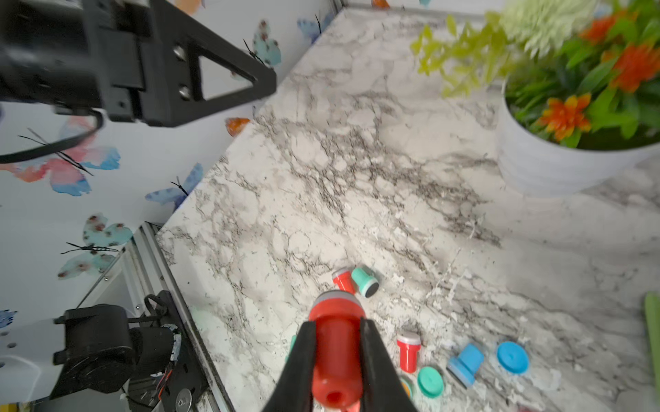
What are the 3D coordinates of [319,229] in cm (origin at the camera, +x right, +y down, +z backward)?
(-2.0, 3.8, -37.7)

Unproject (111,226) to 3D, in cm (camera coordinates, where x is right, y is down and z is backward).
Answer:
(-49.8, 4.6, -52.2)

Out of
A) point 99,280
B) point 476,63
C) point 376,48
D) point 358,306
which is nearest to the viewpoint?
point 358,306

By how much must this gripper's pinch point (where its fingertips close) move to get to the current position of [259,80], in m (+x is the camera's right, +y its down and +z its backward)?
(-0.052, -0.133, -0.069)

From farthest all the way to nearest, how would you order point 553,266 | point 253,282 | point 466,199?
1. point 253,282
2. point 466,199
3. point 553,266

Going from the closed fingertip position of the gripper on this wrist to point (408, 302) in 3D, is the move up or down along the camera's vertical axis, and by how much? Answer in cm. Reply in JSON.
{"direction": "down", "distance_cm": 6.4}

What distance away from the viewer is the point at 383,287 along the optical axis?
307 mm

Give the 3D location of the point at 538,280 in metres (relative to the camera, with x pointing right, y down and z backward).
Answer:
(0.224, 0.077, -0.250)

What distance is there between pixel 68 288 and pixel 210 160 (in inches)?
15.77

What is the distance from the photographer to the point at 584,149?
194 millimetres

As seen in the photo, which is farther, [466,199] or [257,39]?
[257,39]

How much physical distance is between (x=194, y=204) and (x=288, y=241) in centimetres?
28.2

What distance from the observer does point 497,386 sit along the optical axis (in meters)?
0.232

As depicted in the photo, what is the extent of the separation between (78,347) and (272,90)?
0.346 m

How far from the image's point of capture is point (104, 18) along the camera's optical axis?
120 mm

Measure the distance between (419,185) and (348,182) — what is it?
0.370 feet

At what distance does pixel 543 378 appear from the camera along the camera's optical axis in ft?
0.726

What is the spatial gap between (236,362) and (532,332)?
0.379m

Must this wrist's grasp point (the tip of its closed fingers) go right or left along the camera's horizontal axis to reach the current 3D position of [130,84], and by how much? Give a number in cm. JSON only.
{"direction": "left", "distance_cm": 11.2}

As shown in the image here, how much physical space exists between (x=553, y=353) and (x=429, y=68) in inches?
11.50

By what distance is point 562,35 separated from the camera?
0.180 meters

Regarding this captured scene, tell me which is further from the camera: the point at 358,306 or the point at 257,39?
the point at 257,39

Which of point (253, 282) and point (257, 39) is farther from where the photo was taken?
point (257, 39)

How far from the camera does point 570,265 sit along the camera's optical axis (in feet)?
0.804

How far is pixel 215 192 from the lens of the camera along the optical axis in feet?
1.677

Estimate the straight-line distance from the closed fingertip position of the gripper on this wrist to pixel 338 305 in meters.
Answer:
0.012

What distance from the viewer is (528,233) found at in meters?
0.269
